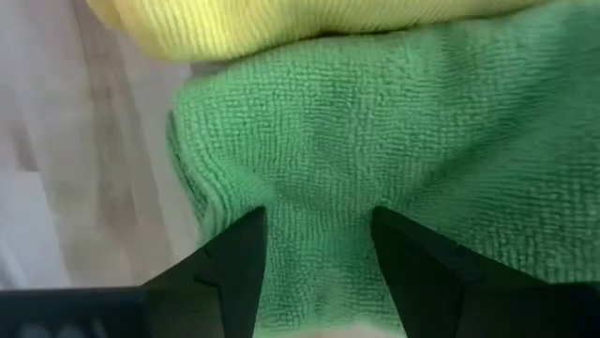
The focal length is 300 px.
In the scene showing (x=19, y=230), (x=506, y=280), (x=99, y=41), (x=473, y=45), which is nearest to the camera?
(x=506, y=280)

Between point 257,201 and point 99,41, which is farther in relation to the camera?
point 99,41

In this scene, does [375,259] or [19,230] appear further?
[19,230]

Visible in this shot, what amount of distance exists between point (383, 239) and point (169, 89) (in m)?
0.105

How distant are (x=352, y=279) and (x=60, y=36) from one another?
6.04 inches

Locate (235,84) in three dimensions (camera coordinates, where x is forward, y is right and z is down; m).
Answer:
(0.097, -0.020, -0.027)

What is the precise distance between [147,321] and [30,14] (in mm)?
153

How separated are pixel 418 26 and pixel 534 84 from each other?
40 mm

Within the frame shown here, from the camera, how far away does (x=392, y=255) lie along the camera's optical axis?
0.092 metres

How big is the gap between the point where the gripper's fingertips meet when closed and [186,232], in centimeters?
7.7

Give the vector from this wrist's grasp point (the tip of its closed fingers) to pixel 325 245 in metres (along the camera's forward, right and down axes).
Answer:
(0.001, -0.001, 0.009)

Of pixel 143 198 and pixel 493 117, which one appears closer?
pixel 493 117

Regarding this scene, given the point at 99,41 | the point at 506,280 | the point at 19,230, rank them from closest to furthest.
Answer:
the point at 506,280, the point at 99,41, the point at 19,230

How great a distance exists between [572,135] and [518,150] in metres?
0.013

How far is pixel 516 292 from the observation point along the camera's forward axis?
0.049m

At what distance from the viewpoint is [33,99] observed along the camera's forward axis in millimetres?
135

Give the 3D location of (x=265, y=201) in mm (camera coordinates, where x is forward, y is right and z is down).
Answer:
(105, -11, 11)

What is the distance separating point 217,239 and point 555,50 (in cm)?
11.3

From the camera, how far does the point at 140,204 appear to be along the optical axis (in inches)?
5.74

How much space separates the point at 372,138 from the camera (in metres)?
0.101

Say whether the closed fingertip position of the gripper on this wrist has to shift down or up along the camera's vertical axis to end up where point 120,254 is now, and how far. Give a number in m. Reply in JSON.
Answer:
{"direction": "down", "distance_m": 0.026}

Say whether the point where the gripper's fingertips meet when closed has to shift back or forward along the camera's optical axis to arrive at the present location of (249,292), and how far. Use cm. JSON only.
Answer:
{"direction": "back", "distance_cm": 2.9}

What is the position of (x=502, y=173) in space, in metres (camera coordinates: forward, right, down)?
(0.094, 0.063, 0.001)

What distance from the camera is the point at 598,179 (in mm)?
82

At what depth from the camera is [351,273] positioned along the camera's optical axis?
0.358ft

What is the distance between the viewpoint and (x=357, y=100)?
0.098 meters

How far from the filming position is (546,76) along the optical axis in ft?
0.304
